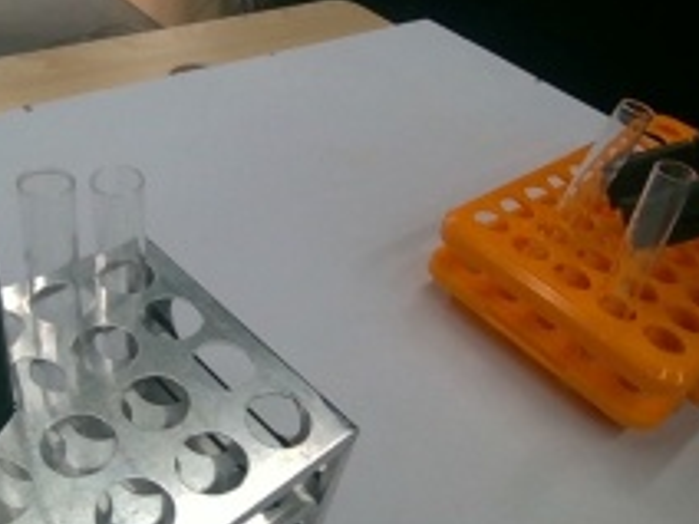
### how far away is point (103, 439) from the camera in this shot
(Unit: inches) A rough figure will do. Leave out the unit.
7

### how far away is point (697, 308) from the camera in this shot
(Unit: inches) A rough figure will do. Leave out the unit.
13

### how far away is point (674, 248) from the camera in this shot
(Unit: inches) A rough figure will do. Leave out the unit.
14

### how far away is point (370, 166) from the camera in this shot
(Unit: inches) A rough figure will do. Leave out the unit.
18

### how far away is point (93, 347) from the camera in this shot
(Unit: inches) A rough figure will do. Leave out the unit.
8

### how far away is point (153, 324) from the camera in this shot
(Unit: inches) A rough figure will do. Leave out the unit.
8

